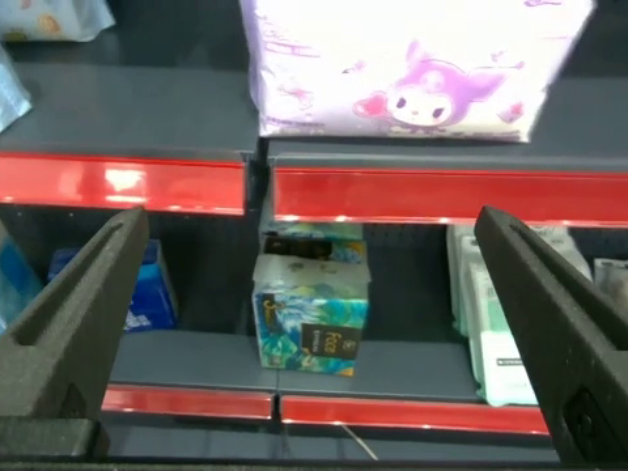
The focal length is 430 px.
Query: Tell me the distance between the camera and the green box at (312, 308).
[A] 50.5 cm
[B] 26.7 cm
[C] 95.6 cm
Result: A
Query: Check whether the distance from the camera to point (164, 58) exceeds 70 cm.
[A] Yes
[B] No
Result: B
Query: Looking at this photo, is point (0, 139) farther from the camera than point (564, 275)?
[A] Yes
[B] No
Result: A
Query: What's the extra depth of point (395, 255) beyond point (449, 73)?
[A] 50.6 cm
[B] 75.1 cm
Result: A
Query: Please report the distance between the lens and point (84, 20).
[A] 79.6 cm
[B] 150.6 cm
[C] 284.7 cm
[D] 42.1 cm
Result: D
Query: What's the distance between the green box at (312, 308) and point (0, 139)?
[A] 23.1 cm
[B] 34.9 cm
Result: B
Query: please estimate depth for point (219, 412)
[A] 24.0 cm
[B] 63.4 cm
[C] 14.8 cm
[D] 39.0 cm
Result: B
